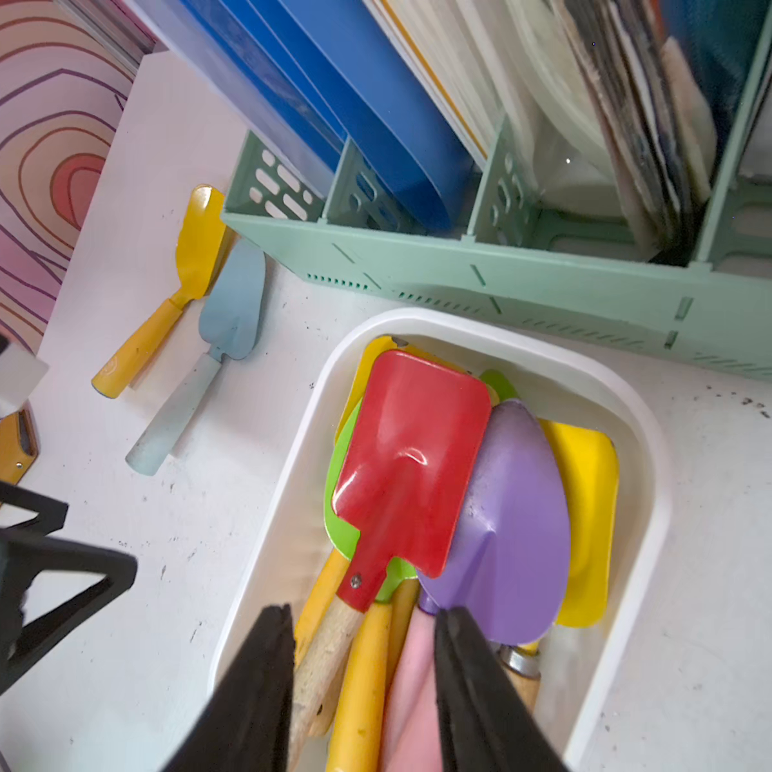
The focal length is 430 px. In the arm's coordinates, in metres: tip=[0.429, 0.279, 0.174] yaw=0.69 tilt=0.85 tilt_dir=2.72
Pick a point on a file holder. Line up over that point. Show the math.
File holder: pixel (577, 287)
Where the gripper would land: (492, 575)
Gap right in the picture ~ 0.049 m
Gap up in the picture ~ 0.108 m
Picture right, in the arm's axes = (cos(yaw), sin(yaw)) = (cos(0.69), sin(0.69)) = (0.771, 0.637)
Picture up, in the arm's axes = (-sin(yaw), cos(yaw)) = (-0.637, 0.771)
Move = gap right * picture right + gap up * picture up = 0.049 * (0.771, 0.637) + 0.108 * (-0.637, 0.771) = (-0.031, 0.114) m
Target = tip + move = (0.429, 0.279) + (-0.031, 0.114) = (0.398, 0.393) m
Length of the move = sqrt((-0.031)**2 + 0.114**2) = 0.118 m
Lined up already (within 0.02 m)? 0.118 >= 0.02, so no
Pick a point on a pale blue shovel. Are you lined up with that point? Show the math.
Pale blue shovel: pixel (236, 308)
Where the gripper would land: (492, 575)
Gap right in the picture ~ -0.206 m
Gap up in the picture ~ 0.181 m
Picture right, in the arm's axes = (cos(yaw), sin(yaw)) = (cos(0.69), sin(0.69)) = (0.771, 0.637)
Picture up, in the arm's axes = (-sin(yaw), cos(yaw)) = (-0.637, 0.771)
Move = gap right * picture right + gap up * picture up = -0.206 * (0.771, 0.637) + 0.181 * (-0.637, 0.771) = (-0.274, 0.008) m
Target = tip + move = (0.429, 0.279) + (-0.274, 0.008) = (0.155, 0.287) m
Length of the move = sqrt((-0.274)**2 + 0.008**2) = 0.274 m
Lined up (within 0.02 m)? 0.274 >= 0.02, so no
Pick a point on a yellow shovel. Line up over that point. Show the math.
Yellow shovel: pixel (197, 247)
Where the gripper would land: (492, 575)
Gap right in the picture ~ -0.250 m
Gap up in the picture ~ 0.241 m
Picture right, in the arm's axes = (cos(yaw), sin(yaw)) = (cos(0.69), sin(0.69)) = (0.771, 0.637)
Picture up, in the arm's axes = (-sin(yaw), cos(yaw)) = (-0.637, 0.771)
Move = gap right * picture right + gap up * picture up = -0.250 * (0.771, 0.637) + 0.241 * (-0.637, 0.771) = (-0.346, 0.027) m
Target = tip + move = (0.429, 0.279) + (-0.346, 0.027) = (0.083, 0.306) m
Length of the move = sqrt((-0.346)**2 + 0.027**2) = 0.347 m
Lined up already (within 0.02 m)? 0.347 >= 0.02, so no
